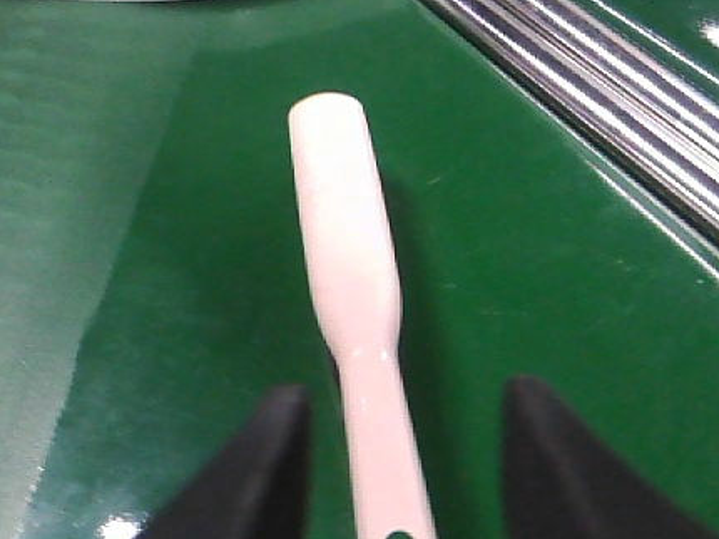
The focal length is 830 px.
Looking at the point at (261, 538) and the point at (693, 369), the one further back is the point at (693, 369).
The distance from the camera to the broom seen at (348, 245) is 35.3 cm.
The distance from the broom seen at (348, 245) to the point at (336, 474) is 9.7 cm.
